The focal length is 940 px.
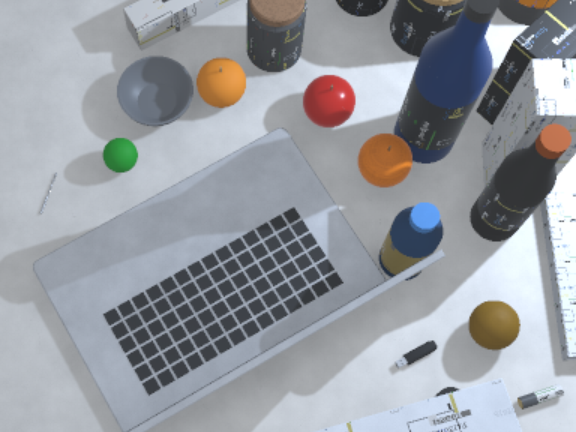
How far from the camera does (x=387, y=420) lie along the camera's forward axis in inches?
31.26

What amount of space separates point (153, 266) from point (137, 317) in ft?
0.214

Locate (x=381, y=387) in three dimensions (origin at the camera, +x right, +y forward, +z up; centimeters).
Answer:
(10.8, 108.4, -19.8)

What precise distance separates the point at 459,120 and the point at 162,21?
1.284 ft

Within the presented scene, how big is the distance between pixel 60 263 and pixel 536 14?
67.3 centimetres

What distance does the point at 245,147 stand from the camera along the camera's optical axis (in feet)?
3.827

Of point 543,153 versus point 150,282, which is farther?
point 150,282

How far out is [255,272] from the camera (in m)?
1.111

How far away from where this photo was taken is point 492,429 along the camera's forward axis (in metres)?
0.796

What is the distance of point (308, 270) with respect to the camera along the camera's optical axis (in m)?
1.115

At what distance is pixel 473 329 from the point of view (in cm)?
107.6

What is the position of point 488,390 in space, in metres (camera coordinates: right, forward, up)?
(0.170, 0.807, -0.149)

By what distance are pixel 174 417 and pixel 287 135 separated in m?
0.372

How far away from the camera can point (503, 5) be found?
4.097 feet

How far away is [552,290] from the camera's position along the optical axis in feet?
3.718
